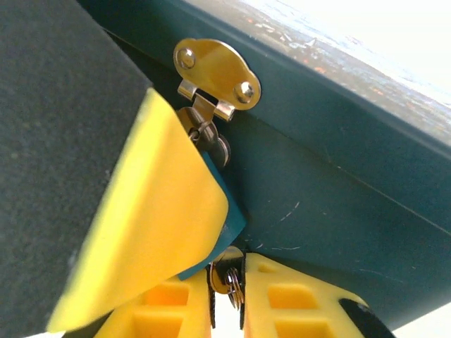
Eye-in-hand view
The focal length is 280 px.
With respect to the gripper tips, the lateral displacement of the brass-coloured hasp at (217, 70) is 0.1 inches left.
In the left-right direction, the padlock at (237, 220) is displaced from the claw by 0.1 inches right.
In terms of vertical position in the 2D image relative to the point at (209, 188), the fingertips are further down.
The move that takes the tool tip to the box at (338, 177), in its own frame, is 1.0 inches right, 1.6 inches up and 0.4 inches back.
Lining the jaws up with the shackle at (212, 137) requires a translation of 0.2 inches left and 1.9 inches up.
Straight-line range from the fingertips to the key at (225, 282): 0.5 inches.
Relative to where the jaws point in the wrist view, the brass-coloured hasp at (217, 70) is 2.5 inches up.
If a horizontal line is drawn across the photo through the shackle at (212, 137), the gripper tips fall below it.
